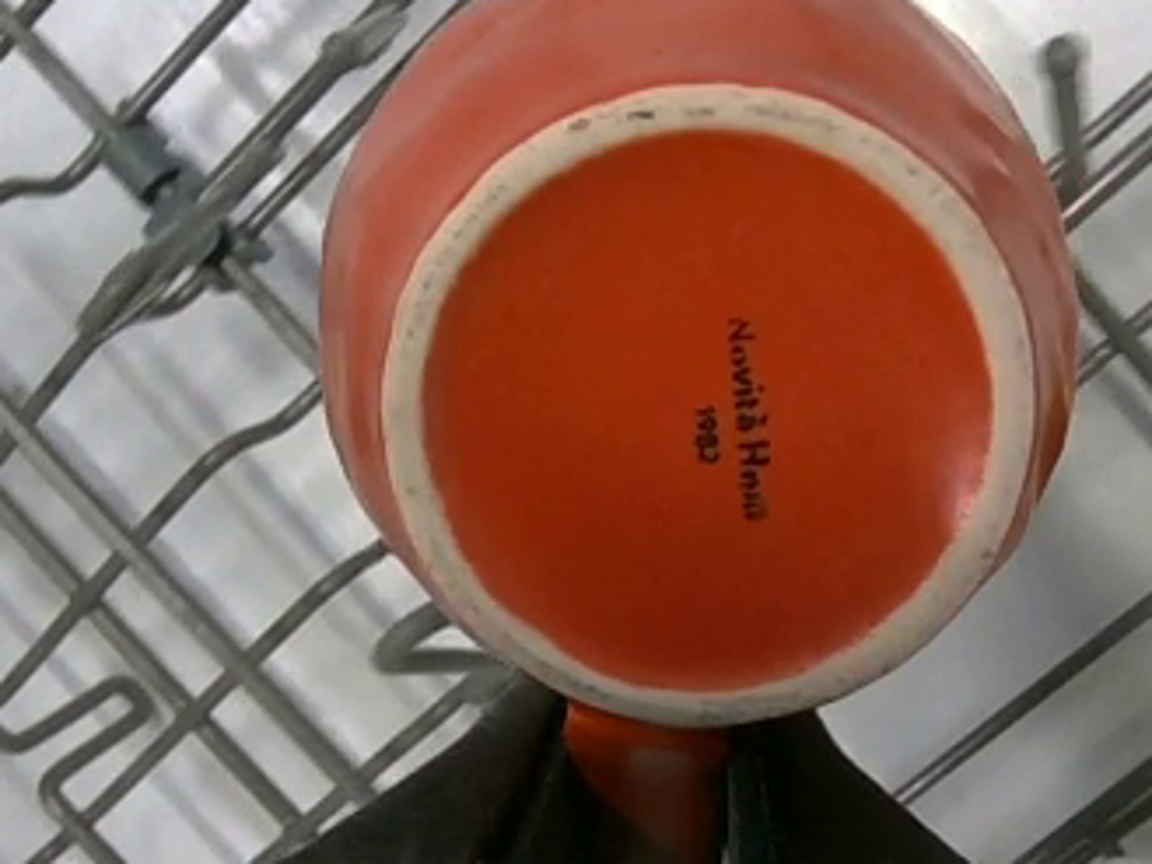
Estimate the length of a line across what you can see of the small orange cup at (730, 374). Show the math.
Actual size: about 5.3 cm
Edges: (410, 63), (965, 602)
Size in the image = sqrt((965 - 410)^2 + (602 - 63)^2) = 774 px
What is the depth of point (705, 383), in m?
0.08
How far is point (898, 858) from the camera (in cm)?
8.4
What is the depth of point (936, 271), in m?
0.08
